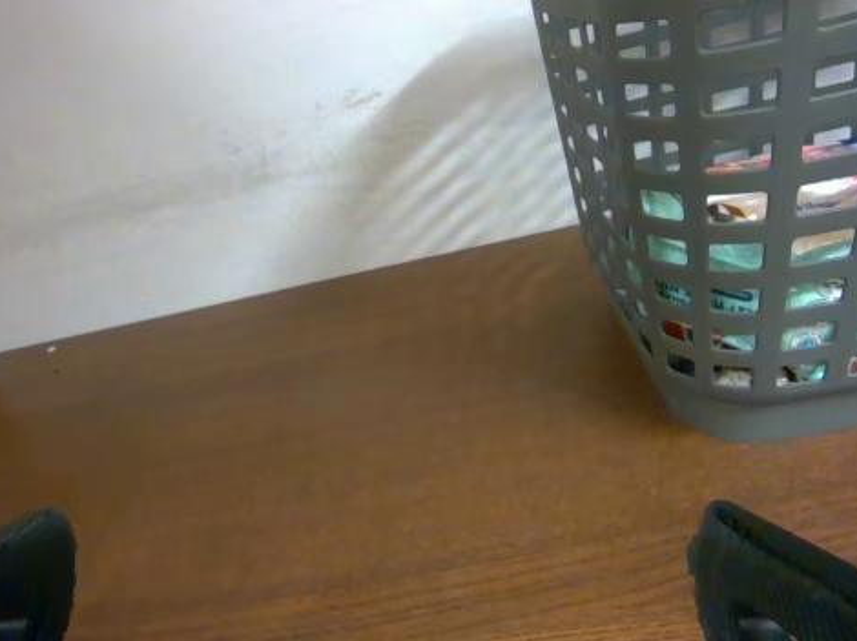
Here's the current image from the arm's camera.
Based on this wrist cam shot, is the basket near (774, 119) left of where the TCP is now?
no

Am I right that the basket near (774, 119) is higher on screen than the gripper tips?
yes

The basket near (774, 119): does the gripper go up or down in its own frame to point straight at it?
up

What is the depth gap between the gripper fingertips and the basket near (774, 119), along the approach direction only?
15.6 centimetres

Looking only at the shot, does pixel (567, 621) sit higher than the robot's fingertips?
no

